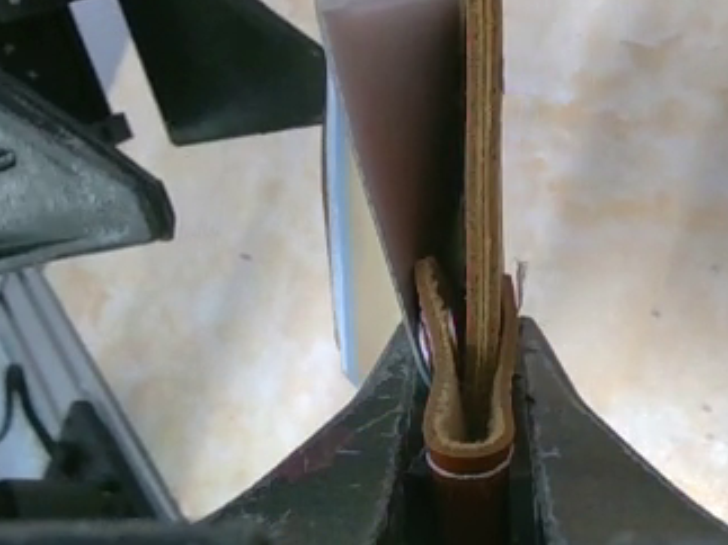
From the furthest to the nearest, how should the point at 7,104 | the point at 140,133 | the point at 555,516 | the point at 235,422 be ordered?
1. the point at 140,133
2. the point at 235,422
3. the point at 7,104
4. the point at 555,516

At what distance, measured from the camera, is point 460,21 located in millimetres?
97

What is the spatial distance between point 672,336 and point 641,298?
19mm

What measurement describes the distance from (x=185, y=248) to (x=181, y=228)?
0.02m

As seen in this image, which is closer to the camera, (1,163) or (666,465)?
(1,163)

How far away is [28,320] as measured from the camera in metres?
0.76

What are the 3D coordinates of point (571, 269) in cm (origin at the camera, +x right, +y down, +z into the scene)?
(7.5, -0.1, 34.5)

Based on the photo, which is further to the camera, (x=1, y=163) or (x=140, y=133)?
(x=140, y=133)

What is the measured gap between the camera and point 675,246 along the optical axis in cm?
30.9

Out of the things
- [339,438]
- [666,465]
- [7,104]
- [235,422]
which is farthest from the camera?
[235,422]

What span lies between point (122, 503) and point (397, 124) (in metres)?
0.50

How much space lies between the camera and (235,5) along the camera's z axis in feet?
0.90

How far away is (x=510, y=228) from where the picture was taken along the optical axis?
37.2 cm

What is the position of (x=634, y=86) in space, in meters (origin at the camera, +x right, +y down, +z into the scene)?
(0.096, -0.066, 0.334)

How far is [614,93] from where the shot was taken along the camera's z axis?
0.34 meters

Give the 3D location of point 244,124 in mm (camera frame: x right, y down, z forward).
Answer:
(-34, -44, 293)

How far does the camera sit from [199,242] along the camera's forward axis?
1.876 feet

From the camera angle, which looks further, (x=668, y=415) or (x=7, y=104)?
(x=668, y=415)

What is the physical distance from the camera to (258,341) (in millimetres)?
504

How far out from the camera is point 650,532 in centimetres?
7.1

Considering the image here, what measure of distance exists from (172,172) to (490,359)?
537 millimetres

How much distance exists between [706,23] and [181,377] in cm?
35.8

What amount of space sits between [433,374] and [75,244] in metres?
0.14
